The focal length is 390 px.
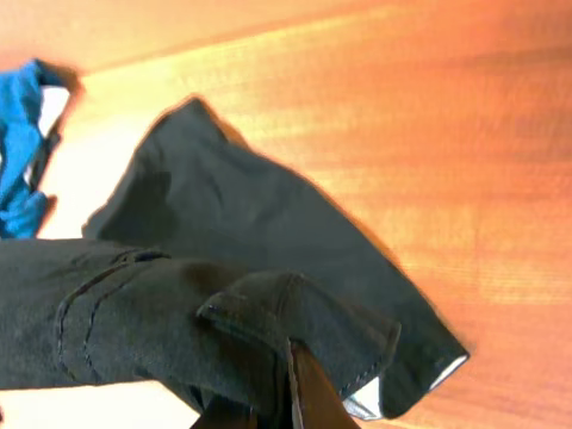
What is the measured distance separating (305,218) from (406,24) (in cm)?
28.1

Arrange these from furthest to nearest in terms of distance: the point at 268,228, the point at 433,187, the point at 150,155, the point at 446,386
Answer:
the point at 150,155
the point at 268,228
the point at 433,187
the point at 446,386

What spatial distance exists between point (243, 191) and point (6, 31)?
46.3 centimetres

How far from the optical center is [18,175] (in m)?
0.65

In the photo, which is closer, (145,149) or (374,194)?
(374,194)

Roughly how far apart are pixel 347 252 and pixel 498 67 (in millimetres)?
270

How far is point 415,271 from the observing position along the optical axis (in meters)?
0.41

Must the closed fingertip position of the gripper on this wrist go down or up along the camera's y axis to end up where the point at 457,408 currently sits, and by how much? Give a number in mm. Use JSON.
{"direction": "down", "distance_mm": 146}

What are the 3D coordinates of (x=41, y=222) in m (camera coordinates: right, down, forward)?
(-0.406, 0.013, 0.632)

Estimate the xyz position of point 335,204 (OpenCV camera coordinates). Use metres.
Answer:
(0.058, -0.012, 0.458)

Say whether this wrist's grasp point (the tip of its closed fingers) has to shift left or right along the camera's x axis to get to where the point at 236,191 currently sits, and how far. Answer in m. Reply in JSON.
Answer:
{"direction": "left", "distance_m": 0.064}

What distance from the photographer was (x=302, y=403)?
0.06 meters

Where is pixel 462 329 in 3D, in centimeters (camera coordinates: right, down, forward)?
(17.2, 11.2, 37.6)

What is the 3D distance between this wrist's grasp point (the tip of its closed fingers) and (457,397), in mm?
340

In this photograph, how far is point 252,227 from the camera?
0.49 m

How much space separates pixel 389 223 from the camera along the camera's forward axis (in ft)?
1.41

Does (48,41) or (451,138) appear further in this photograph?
(48,41)

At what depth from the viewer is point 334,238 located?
446 millimetres

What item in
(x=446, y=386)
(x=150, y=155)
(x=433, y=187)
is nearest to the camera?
(x=446, y=386)

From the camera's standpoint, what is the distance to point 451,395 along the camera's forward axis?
36.4 centimetres

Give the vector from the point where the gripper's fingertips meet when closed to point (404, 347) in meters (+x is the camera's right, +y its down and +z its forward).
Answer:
(0.118, 0.096, 0.286)

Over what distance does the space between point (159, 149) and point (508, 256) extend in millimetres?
477

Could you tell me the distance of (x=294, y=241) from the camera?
18.20 inches

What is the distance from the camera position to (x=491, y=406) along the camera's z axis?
0.35 metres

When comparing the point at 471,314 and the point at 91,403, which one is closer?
the point at 471,314

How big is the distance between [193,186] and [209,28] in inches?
9.49

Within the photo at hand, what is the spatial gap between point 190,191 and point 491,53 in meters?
0.41
